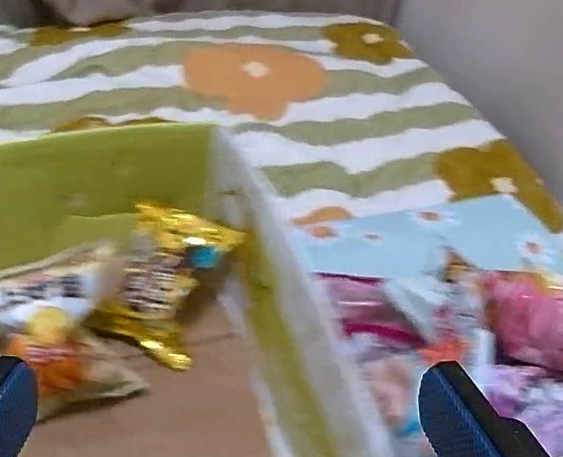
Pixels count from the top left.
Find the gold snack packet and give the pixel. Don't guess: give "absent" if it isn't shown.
x=164, y=272

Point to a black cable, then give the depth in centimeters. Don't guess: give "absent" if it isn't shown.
absent

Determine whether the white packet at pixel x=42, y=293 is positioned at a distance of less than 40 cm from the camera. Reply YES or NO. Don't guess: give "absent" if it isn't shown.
YES.

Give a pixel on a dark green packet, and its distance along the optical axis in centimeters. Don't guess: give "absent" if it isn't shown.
absent

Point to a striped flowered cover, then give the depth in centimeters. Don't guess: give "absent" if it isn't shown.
x=255, y=80, 100.7 cm

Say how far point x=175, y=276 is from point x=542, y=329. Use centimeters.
Roughly 28.4 cm.

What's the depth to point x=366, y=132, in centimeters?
Its depth is about 97.2 cm.

